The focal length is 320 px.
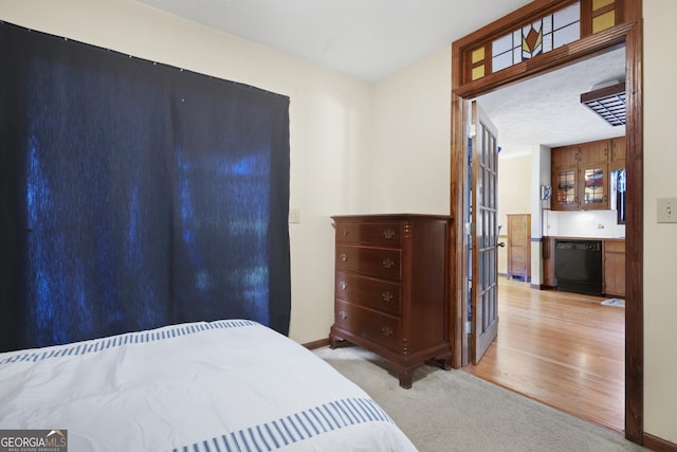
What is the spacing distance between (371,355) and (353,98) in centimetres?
234

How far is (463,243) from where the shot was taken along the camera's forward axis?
8.16 ft

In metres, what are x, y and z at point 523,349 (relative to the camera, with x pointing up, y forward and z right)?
(-1.11, 2.87, 1.66)

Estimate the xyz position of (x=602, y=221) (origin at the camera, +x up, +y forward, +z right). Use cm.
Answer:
(7, 548, 453)

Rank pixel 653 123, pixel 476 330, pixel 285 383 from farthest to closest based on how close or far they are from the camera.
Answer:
pixel 476 330
pixel 653 123
pixel 285 383

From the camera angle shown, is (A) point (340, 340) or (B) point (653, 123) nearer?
(B) point (653, 123)

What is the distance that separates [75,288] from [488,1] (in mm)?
2993

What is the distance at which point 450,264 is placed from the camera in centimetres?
246

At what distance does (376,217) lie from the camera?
7.75ft

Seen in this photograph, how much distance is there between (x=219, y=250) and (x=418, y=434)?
5.50 feet

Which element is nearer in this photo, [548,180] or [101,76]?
[101,76]

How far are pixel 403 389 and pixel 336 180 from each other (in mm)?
1776

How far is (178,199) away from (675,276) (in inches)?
109

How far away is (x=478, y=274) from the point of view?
2523mm

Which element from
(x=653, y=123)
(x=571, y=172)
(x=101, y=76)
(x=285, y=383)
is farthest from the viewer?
(x=571, y=172)

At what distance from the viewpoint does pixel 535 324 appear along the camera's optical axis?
3.59 meters

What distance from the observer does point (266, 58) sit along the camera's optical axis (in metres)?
2.54

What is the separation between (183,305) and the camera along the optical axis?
213 centimetres

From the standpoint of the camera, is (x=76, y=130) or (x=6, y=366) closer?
(x=6, y=366)

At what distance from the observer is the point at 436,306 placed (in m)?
2.38

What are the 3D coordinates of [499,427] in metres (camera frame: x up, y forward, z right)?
(-1.10, 1.75, 0.88)

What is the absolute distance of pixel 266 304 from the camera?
2.50 meters

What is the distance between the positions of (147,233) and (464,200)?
7.36ft
